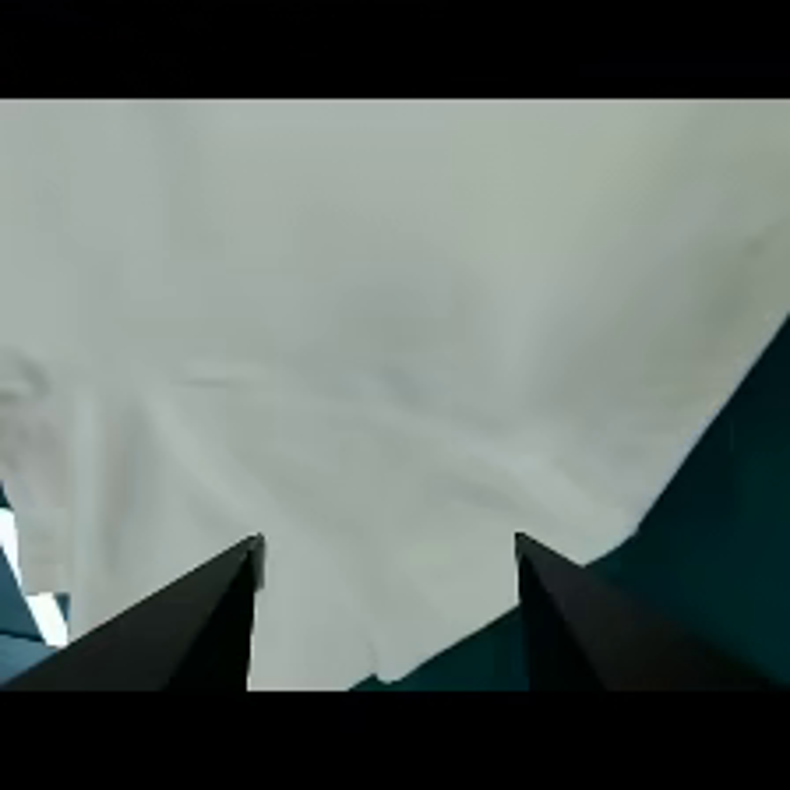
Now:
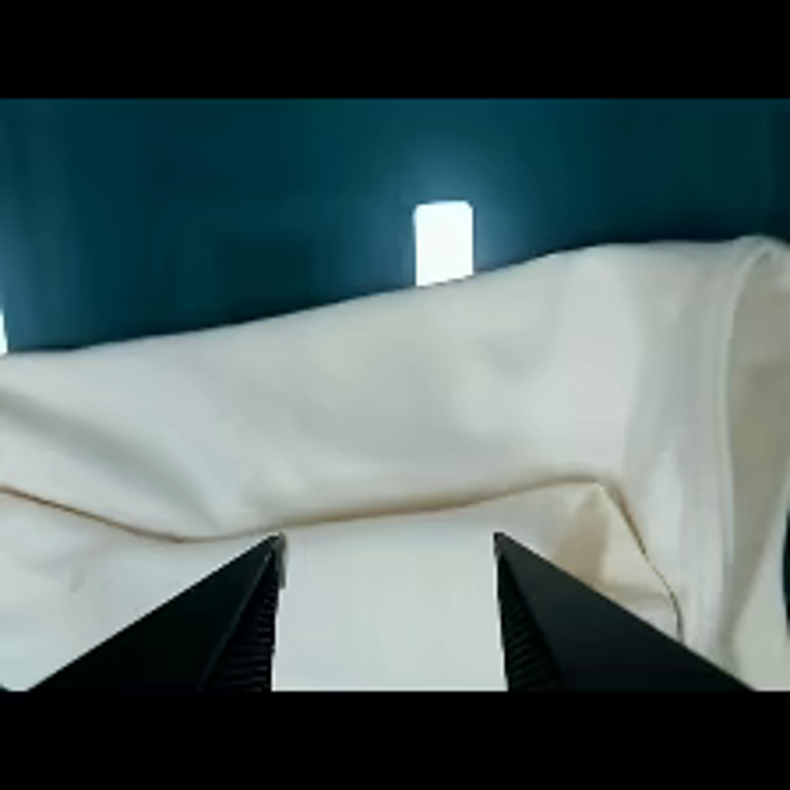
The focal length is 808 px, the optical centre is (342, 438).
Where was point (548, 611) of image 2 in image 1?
on the gripper
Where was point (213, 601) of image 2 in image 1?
on the gripper
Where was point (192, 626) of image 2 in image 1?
on the gripper
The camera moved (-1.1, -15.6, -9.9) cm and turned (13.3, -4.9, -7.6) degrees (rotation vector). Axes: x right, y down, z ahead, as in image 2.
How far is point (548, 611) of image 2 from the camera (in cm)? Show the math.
Same point in image 1: it moves with the camera, so can't triangulate
Depth ≈ 13.7 cm
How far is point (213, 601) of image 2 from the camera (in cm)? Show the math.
Same point in image 1: it moves with the camera, so can't triangulate
Depth ≈ 13.3 cm
